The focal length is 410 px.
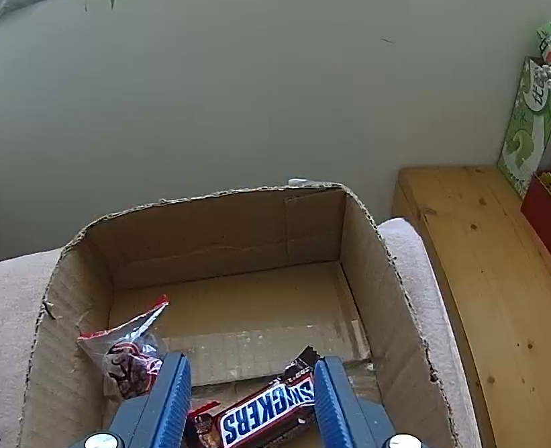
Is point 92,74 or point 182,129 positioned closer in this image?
point 92,74

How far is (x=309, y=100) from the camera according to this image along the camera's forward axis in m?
0.651

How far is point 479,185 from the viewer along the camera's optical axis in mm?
713

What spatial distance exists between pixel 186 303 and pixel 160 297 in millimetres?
20

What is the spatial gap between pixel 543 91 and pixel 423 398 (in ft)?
2.061

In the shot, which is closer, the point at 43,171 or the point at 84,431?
the point at 84,431

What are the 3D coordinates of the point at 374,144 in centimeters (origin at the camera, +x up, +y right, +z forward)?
(14.3, 17.6, 71.6)

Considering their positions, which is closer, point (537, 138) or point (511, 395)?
point (511, 395)

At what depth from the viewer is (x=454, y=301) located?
54.3cm

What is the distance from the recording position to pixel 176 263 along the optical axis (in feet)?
0.846

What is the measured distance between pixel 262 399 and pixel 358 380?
0.185ft

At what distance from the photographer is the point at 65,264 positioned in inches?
8.28

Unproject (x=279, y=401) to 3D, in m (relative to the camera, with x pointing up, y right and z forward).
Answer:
(-0.084, 0.003, 0.185)

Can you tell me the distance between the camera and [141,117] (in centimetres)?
64.2

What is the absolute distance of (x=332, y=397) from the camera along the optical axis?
0.096 meters

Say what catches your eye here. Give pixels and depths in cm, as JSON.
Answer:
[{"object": "open cardboard box", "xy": [387, 268], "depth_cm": 19.4}, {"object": "wooden bench", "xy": [535, 348], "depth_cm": 46.9}, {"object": "green carton", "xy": [531, 127], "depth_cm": 61.4}]

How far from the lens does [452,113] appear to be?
26.59 inches

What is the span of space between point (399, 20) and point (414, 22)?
0.025m
